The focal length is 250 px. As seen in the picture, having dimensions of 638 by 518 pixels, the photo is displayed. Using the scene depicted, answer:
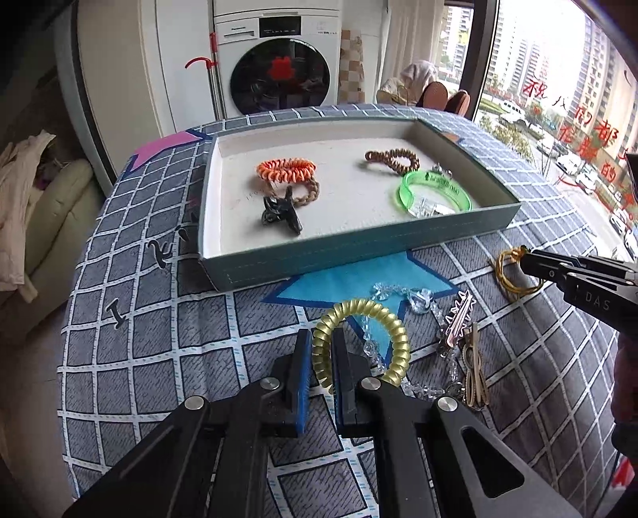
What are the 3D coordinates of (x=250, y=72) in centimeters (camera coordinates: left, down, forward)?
(32.9, -92.7, 82.5)

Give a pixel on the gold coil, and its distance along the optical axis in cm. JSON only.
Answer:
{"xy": [361, 342], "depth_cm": 14.1}

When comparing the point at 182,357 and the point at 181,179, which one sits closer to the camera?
the point at 182,357

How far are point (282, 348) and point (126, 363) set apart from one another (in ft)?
0.381

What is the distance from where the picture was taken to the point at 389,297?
0.159 meters

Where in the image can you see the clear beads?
(420, 301)

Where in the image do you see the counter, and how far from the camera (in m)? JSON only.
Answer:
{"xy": [160, 350], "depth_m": 0.131}

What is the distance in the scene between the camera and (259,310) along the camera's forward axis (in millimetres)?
151

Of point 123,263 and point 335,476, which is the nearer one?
point 335,476

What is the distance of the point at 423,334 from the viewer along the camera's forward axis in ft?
0.472

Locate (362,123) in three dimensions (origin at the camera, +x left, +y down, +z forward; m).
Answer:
(-0.055, -0.204, 0.289)

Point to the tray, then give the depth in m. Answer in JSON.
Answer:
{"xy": [359, 255], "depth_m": 0.169}

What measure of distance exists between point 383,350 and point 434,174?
7.69 inches

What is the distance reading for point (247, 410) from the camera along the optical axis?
0.209 ft

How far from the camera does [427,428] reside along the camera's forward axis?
0.202 ft

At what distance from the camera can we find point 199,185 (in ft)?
0.770

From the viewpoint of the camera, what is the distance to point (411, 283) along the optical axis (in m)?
0.166

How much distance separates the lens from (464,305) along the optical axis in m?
0.148

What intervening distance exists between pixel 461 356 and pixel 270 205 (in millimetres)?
169

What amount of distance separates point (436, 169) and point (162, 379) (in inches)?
12.94
